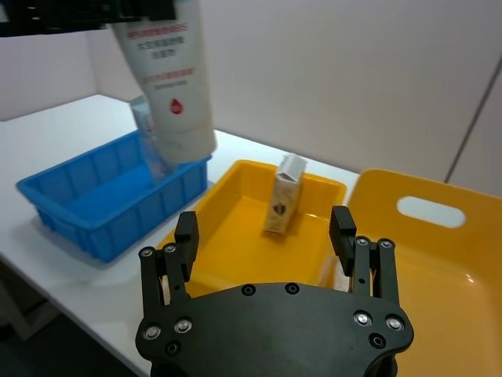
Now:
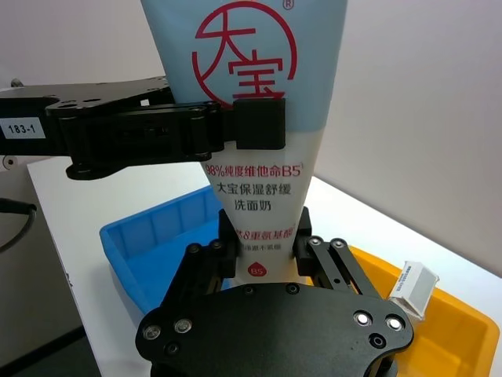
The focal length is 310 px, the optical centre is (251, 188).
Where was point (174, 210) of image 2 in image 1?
[88, 161]
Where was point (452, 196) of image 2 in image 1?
[315, 119]
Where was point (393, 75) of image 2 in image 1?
[259, 28]
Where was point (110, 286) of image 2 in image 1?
[38, 236]
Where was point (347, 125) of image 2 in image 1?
[231, 76]
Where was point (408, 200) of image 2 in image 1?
[286, 130]
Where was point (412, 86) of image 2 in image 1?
[274, 35]
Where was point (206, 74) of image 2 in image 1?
out of view
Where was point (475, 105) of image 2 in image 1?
[317, 45]
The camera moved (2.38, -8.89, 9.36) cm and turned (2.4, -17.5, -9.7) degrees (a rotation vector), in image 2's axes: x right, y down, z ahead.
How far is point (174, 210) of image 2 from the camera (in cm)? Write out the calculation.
Match in image 1: (88, 161)
Lens distortion: small
Corrected for the turn = (88, 161) rotated by (-2.4, 17.5, 9.7) degrees = (200, 159)
Parallax in y = 159 - 210 = -51 px
Pixels from centre = 159 - 188 = -29 px
Depth = (focal length × move down - pixels from centre × move ahead) / parallax = (310 × (-8.89) - (-29) × 9.36) / (-51) = (-2755.9 - (-271.44)) / (-51) = -2484.46 / (-51) = 48.7 cm
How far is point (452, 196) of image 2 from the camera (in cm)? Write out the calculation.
Match in image 1: (315, 119)
Lens distortion: small
Corrected for the turn = (315, 119) rotated by (-2.4, 17.5, 9.7) degrees = (434, 146)
Parallax in y = 146 - 196 = -50 px
Pixels from centre = 146 - 188 = -42 px
Depth = (focal length × move down - pixels from centre × move ahead) / parallax = (310 × (-8.89) - (-42) × 9.36) / (-50) = (-2755.9 - (-393.12)) / (-50) = -2362.78 / (-50) = 47.3 cm
